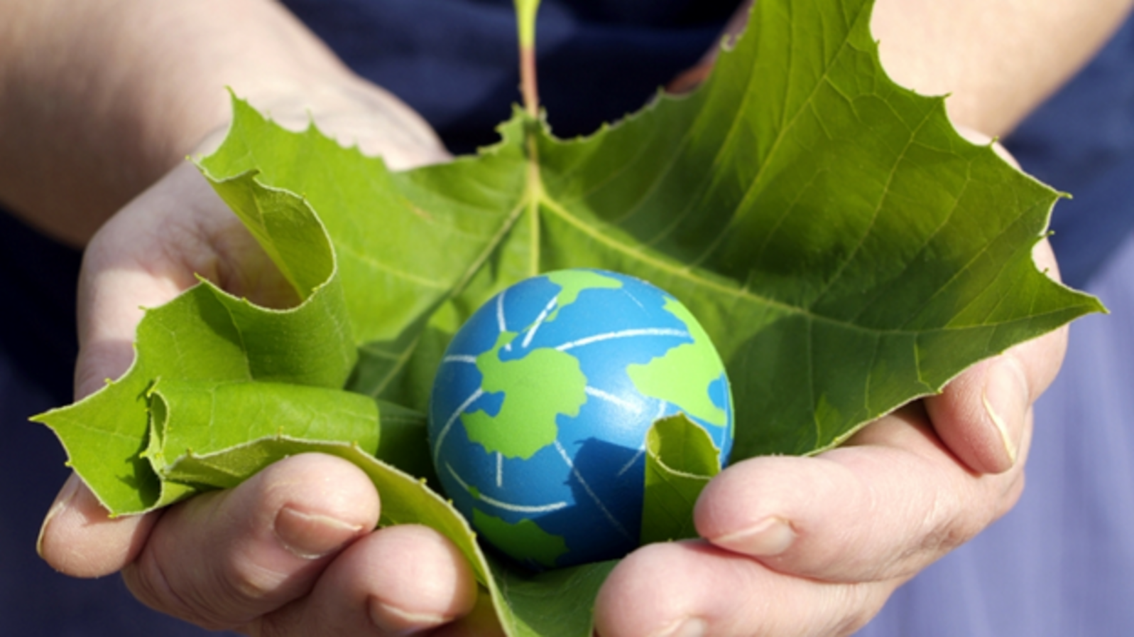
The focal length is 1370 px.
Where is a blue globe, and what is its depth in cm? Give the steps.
Pixel: (567, 410)
Endpoints: (476, 530), (662, 292)
Apparent size = sqrt((662 - 476)**2 + (530 - 292)**2) = 302 px
Physical size ~ 5.0 cm
Depth = focal length * physical size / apparent size = 1370 * 5.0 / 302 = 22.7 cm
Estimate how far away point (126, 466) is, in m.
0.21
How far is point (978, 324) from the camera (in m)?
0.21
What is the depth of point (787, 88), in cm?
24.8
